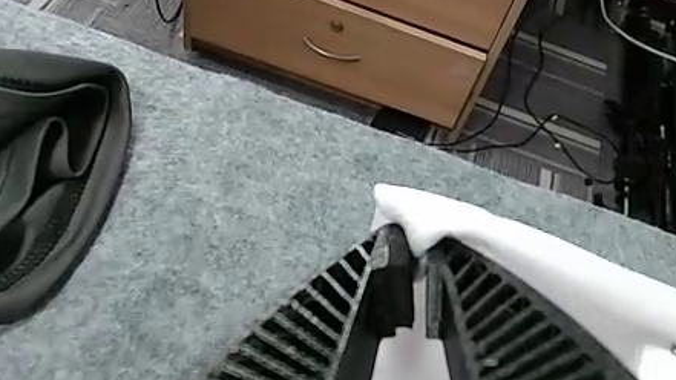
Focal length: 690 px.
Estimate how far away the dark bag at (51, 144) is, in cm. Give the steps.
Physical size ~ 9.1 cm
Edges: (51, 54), (51, 299)
Size in pixels = 299 - 54 = 245 px
Distance = focal length * physical size / size in pixels = 690 * 9.1 / 245 = 25.6 cm
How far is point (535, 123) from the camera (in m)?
1.337
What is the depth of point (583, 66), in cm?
147.4
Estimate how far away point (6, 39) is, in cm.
29.9
